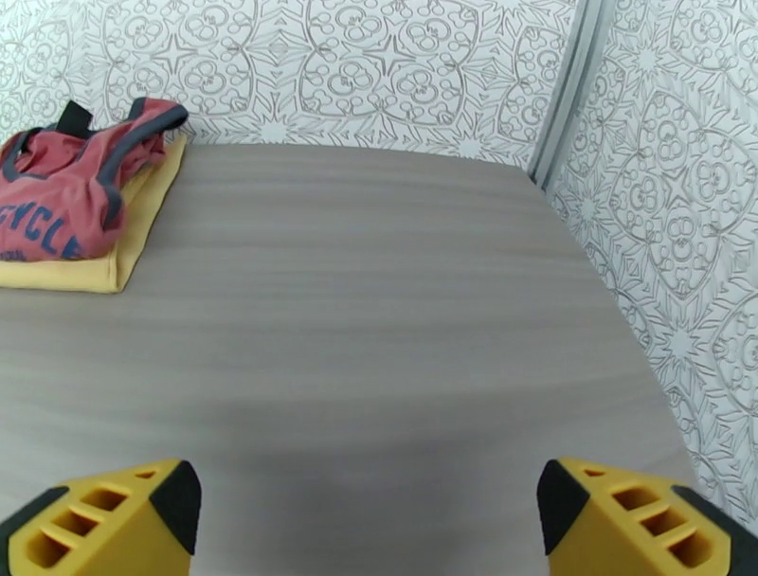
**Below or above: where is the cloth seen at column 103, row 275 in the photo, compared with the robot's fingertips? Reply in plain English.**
In the photo, the cloth seen at column 103, row 275 is above the robot's fingertips.

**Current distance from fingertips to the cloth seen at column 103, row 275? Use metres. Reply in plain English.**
The cloth seen at column 103, row 275 sits 0.243 metres from the gripper's fingertips.

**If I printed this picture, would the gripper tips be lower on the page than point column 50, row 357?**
Yes.

